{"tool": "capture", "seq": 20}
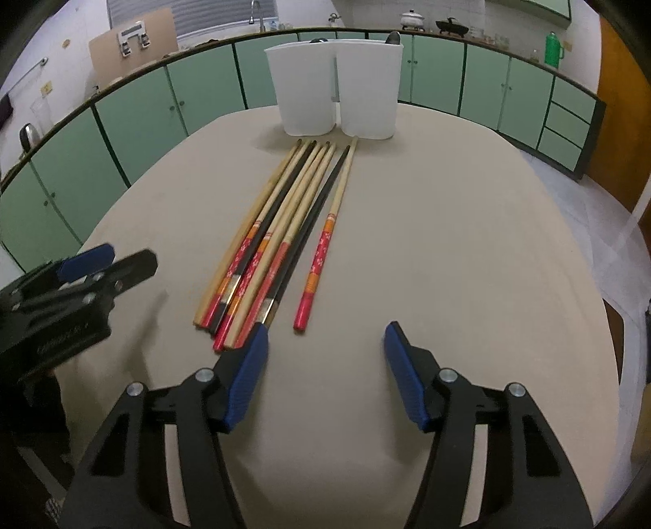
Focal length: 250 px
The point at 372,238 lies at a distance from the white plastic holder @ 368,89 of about 0.18 meters.
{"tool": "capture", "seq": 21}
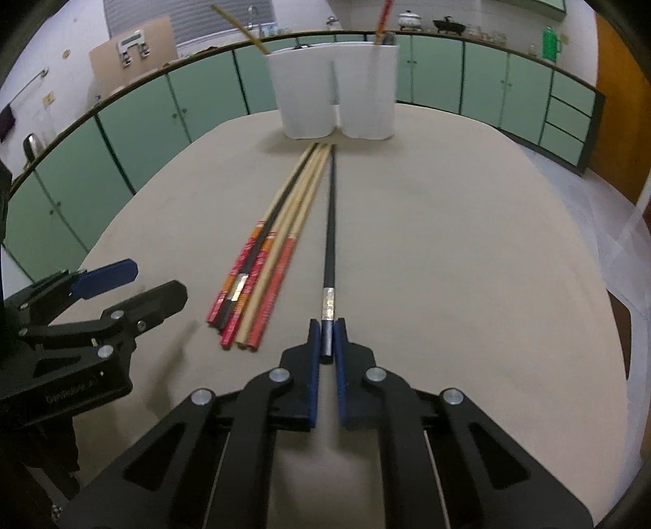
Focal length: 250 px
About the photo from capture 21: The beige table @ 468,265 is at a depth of 0.14 meters.
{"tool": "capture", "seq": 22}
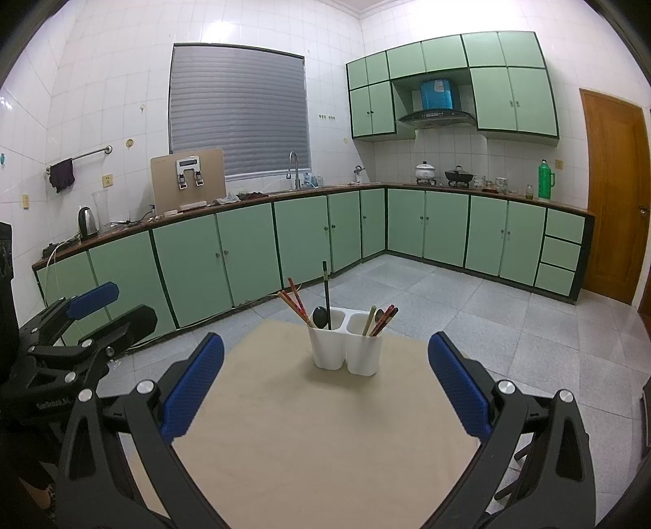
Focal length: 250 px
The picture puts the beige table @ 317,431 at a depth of 0.37 meters.
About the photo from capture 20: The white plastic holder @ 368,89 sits 0.21 meters from the camera.
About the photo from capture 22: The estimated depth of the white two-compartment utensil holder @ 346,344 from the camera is 0.47 meters.
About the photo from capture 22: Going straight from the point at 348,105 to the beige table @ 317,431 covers 3.15 meters.
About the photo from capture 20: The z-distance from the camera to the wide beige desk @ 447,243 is 0.16 meters.
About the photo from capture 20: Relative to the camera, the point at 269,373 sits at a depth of 0.11 meters.
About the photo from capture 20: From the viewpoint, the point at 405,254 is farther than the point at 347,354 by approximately 0.04 meters.
